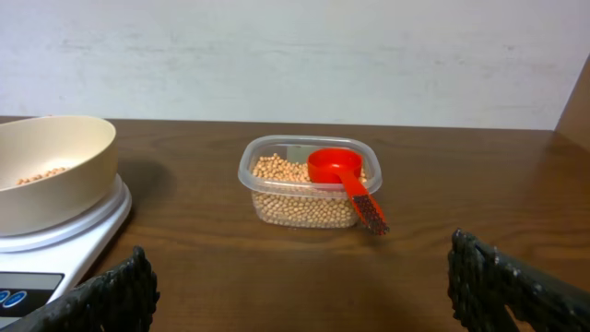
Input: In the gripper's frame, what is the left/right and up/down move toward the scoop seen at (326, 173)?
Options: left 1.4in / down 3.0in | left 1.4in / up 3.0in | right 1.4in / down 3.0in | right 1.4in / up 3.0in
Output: right 1.4in / down 3.0in
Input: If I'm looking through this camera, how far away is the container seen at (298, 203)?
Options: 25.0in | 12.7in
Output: 12.7in
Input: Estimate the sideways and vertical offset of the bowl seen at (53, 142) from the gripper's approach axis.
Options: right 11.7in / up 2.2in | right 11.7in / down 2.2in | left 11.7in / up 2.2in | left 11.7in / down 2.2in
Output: left 11.7in / down 2.2in
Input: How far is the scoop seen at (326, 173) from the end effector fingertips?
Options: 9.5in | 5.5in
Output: 9.5in
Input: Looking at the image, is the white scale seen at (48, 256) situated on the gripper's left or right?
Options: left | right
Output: left
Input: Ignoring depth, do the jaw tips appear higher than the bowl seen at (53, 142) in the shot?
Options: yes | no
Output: no
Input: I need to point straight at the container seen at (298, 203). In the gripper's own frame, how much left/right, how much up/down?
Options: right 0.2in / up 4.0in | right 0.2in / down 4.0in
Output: right 0.2in / down 4.0in
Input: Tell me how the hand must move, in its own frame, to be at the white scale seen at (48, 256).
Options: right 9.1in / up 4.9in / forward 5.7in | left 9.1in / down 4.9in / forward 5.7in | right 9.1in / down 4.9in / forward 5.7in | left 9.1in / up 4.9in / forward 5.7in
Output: left 9.1in / down 4.9in / forward 5.7in
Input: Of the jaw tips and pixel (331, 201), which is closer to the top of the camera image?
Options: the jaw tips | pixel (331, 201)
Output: pixel (331, 201)
